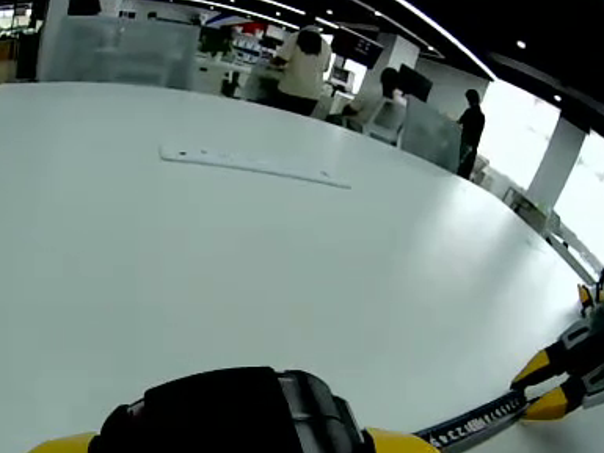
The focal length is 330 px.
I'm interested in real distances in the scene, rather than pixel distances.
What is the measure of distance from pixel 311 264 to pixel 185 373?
162 millimetres

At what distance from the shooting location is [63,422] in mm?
104

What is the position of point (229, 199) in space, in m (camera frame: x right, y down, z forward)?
(-0.076, -0.029, 0.348)

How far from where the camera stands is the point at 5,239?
0.585 ft

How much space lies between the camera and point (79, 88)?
612 mm

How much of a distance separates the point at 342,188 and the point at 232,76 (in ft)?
10.978

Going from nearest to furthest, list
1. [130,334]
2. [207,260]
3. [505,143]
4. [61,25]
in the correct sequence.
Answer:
[130,334] → [207,260] → [61,25] → [505,143]

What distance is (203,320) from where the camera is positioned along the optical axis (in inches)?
7.71

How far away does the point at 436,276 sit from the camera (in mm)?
385

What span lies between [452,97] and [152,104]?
21.478 feet

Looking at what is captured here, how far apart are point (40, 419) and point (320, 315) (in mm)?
197

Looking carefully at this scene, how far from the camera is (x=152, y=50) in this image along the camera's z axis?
0.844 m

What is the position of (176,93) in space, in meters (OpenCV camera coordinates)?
(-0.307, -0.355, 0.773)

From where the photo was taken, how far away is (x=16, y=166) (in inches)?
10.25

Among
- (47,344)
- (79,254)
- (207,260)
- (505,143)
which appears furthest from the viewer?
(505,143)

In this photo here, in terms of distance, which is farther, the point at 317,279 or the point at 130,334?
the point at 317,279

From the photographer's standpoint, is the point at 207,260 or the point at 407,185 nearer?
the point at 207,260

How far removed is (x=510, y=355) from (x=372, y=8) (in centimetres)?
628.9

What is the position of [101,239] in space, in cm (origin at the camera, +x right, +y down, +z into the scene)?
(-15.2, 0.6, 22.2)

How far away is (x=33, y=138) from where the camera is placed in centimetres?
32.8

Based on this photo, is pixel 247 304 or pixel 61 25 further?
pixel 61 25

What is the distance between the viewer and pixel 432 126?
1612 mm

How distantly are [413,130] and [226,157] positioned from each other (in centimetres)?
135.0
